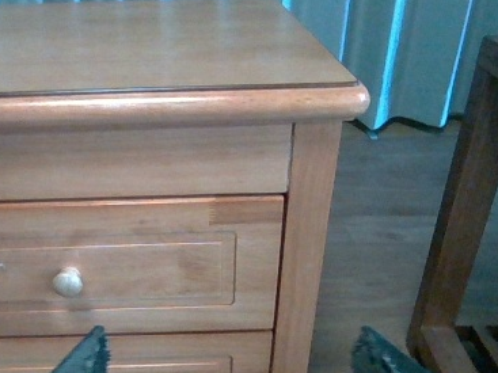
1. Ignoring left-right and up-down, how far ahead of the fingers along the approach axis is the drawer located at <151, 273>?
31 centimetres
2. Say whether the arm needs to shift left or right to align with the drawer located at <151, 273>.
left
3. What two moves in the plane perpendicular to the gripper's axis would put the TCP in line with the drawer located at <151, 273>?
3 centimetres left / 21 centimetres down
